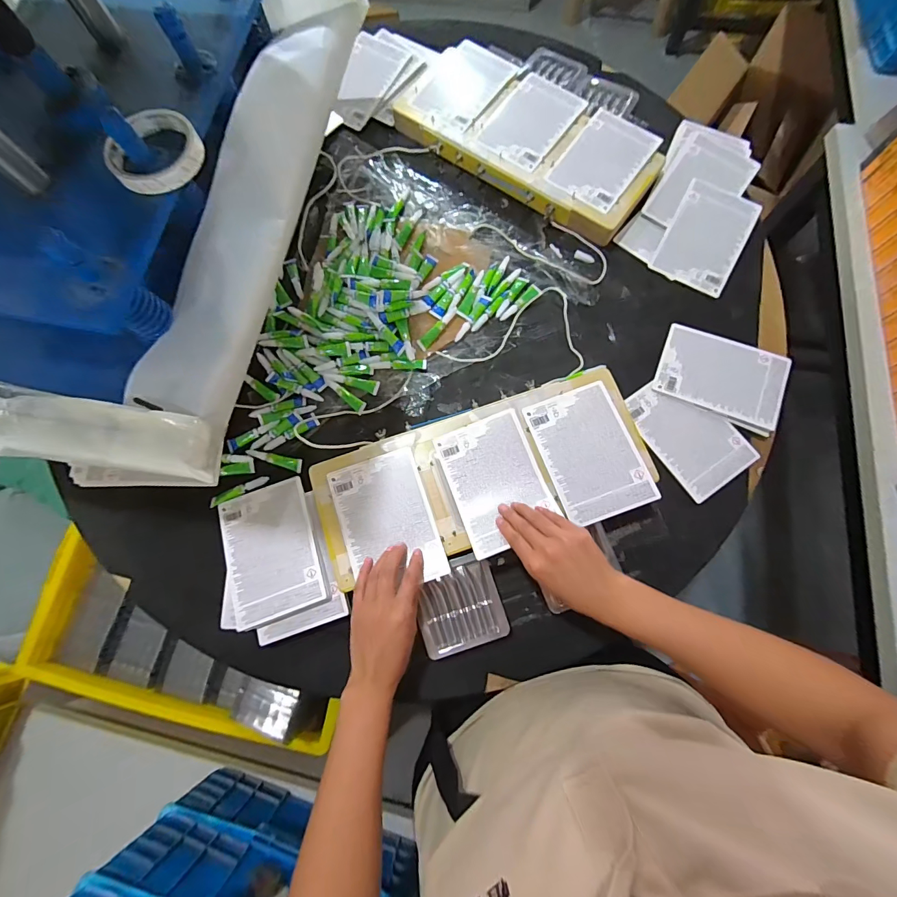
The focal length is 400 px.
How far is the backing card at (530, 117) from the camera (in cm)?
65.3
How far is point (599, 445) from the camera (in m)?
0.516
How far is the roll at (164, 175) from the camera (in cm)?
40.4
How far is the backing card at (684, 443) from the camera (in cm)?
56.2
